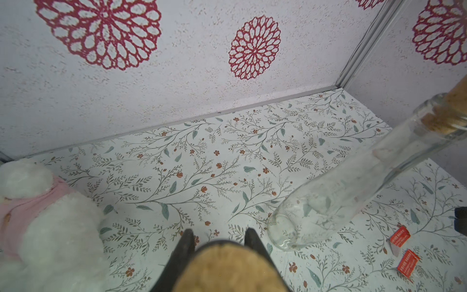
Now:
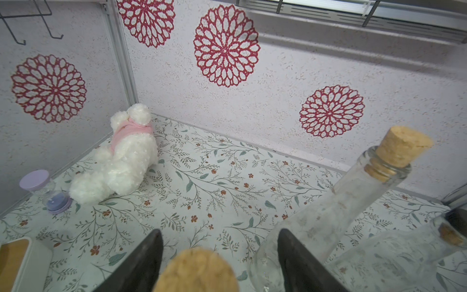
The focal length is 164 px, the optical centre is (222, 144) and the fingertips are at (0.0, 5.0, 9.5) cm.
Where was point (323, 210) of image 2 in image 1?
[363, 170]
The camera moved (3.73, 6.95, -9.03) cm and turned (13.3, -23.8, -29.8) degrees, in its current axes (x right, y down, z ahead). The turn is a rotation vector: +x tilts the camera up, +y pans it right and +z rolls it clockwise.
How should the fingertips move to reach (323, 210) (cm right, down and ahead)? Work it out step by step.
Same point in image 1: (363, 170)
Lens distortion: small
Without the rotation = (363, 170) rotated by (-13.3, 23.8, 29.8) degrees = (526, 416)
Shift in y = 416 − 210 = 206 px
Pixels from centre = 416 − 144 = 272 px
Depth = (focal length × move down − pixels from centre × move ahead) ÷ shift = (164 × 6.95 − 272 × (-9.03)) ÷ 206 = (1139.8 − (-2456.16)) ÷ 206 = 3595.96 ÷ 206 = 17.5 cm
Right of the camera ≈ 10.9 cm
Down from the camera ≈ 6.6 cm
Offset = (right, down, depth) − fingertips = (10.9, 6.6, 17.5) − (0.0, 5.0, 9.5) = (10.9, 1.6, 8.0) cm
Would the fingertips close on that exact spot? no
